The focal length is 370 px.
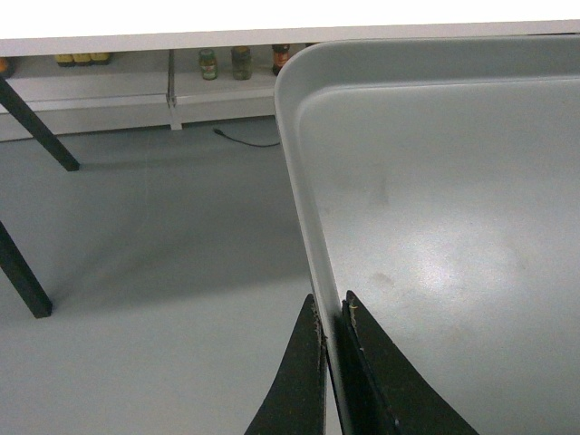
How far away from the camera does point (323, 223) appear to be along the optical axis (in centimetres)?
11.6

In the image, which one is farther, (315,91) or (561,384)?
(315,91)

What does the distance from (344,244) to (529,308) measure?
5.8cm

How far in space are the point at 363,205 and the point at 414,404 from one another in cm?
7.0

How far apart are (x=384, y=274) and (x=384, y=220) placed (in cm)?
1.9

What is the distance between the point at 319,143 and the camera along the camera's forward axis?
0.443 ft

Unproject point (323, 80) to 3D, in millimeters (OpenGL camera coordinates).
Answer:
(11, 58, -145)

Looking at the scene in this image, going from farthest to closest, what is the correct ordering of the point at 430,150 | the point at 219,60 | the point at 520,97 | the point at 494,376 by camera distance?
the point at 219,60, the point at 520,97, the point at 430,150, the point at 494,376

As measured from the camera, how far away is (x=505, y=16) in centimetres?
53.2

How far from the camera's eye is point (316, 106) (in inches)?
5.69

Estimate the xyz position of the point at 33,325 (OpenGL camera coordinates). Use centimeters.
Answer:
(-68.8, -26.6, -94.9)

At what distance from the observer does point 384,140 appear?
0.459 feet

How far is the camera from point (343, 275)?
10.8 cm

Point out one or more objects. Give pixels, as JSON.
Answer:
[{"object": "grey floor", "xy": [154, 227]}]

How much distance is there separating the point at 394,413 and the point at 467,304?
57 millimetres

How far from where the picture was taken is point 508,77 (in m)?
0.168

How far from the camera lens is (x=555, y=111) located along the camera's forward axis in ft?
0.523

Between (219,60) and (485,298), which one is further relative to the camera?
(219,60)
